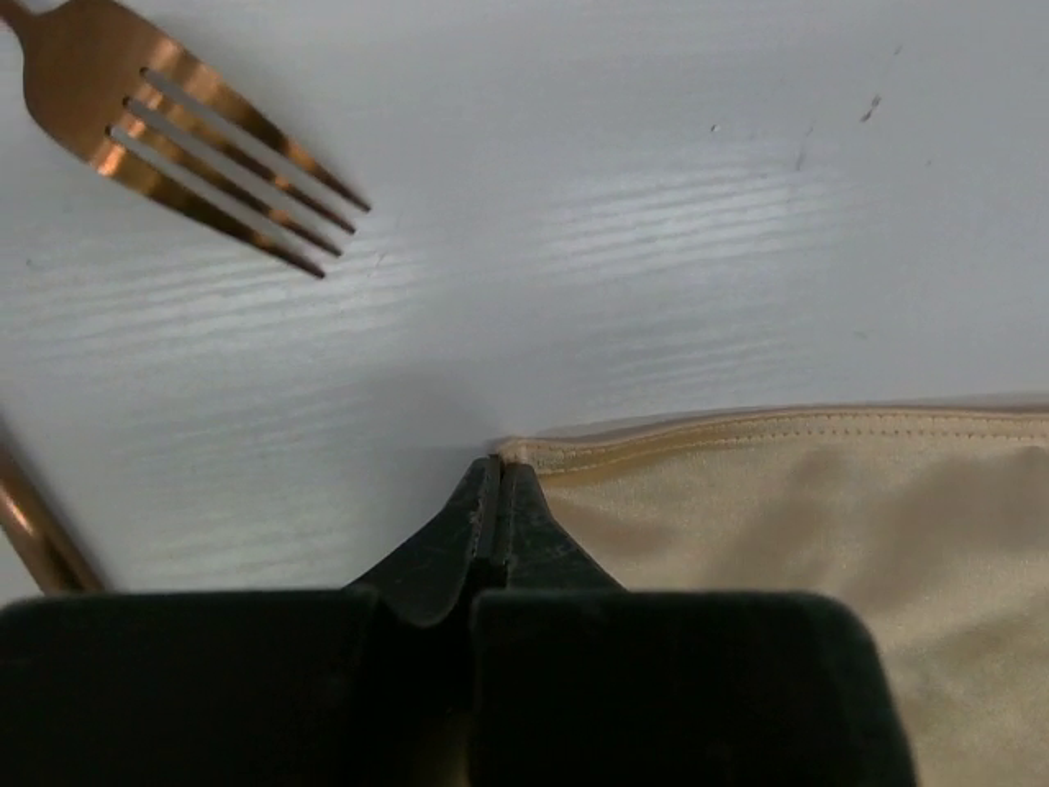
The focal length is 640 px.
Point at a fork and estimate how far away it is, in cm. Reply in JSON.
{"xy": [110, 81], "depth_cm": 11.2}
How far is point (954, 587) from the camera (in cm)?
16.6
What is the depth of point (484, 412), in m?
0.148
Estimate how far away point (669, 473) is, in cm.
15.1
